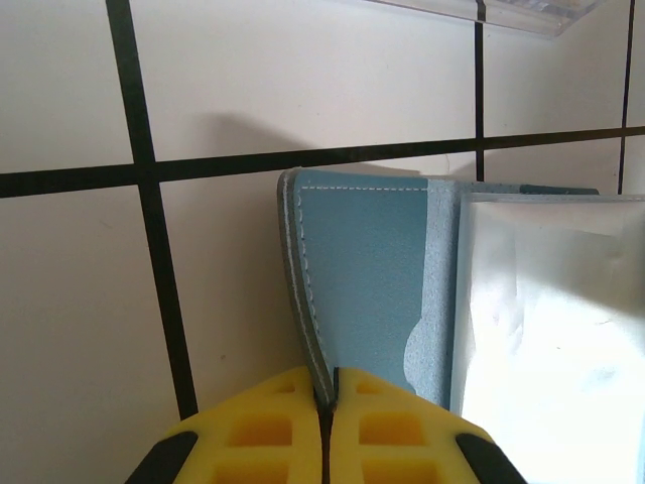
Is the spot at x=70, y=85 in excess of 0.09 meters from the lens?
no
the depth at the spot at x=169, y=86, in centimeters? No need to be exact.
approx. 8 centimeters
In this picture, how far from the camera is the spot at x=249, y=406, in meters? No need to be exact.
approx. 0.07 meters
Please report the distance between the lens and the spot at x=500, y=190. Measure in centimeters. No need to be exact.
approx. 13 centimeters
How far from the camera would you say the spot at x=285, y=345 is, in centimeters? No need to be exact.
approx. 10 centimeters
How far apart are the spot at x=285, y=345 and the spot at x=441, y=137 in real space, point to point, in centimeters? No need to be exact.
approx. 7 centimeters
